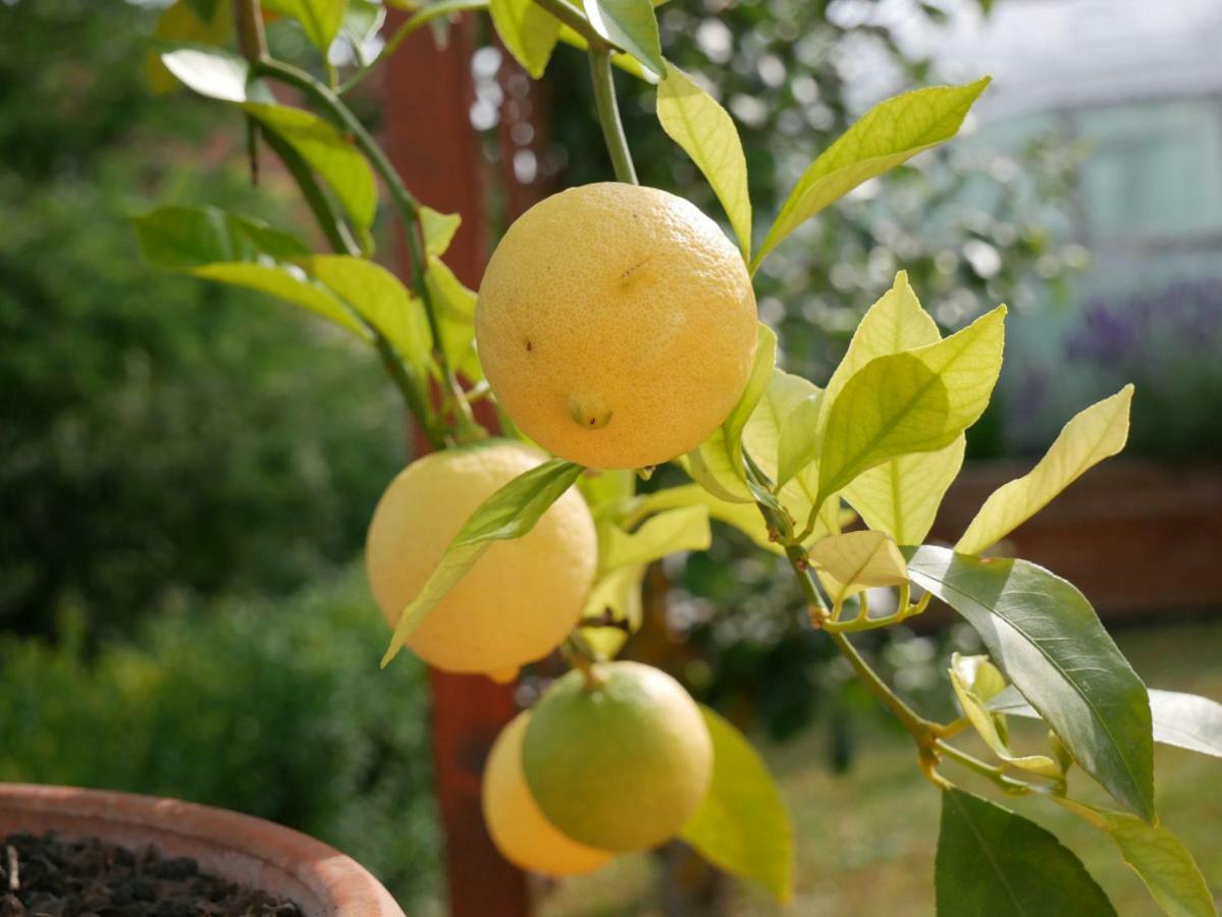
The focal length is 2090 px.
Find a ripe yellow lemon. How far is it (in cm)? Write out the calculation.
Position in the image: (618, 324)
Edges: (561, 192), (671, 459)
Size in pixels = √((671 − 561)² + (459 − 192)²) = 289 px
Real size ≈ 6.7 cm
Depth = focal length × real size / size in pixels = 2090 × 6.7 / 289 = 48.5 cm
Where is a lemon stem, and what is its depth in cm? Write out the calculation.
Position in the image: (609, 114)
Edges: (591, 42), (627, 183)
Size in pixels = √((627 − 591)² + (183 − 42)²) = 146 px
Real size ≈ 3.7 cm
Depth = focal length × real size / size in pixels = 2090 × 3.7 / 146 = 53.0 cm
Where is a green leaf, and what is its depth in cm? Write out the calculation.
Position in the image: (1054, 660)
Edges: (926, 546), (1154, 817)
Size in pixels = √((1154 − 926)² + (817 − 546)²) = 354 px
Real size ≈ 8.1 cm
Depth = focal length × real size / size in pixels = 2090 × 8.1 / 354 = 47.8 cm
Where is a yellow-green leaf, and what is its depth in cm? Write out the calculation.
Position in the image: (873, 151)
Edges: (751, 263), (987, 77)
Size in pixels = √((987 − 751)² + (263 − 77)²) = 300 px
Real size ≈ 7.3 cm
Depth = focal length × real size / size in pixels = 2090 × 7.3 / 300 = 50.9 cm
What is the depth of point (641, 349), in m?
0.482
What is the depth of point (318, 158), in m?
0.635
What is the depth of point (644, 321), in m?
0.482
